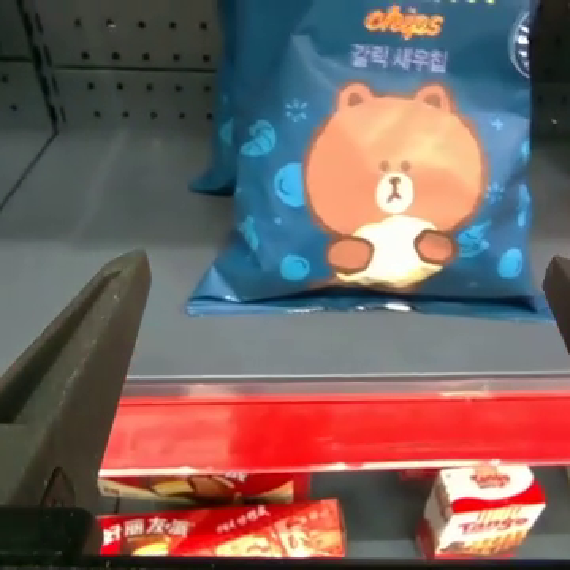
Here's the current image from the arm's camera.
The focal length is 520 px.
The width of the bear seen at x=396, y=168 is 0.084m.
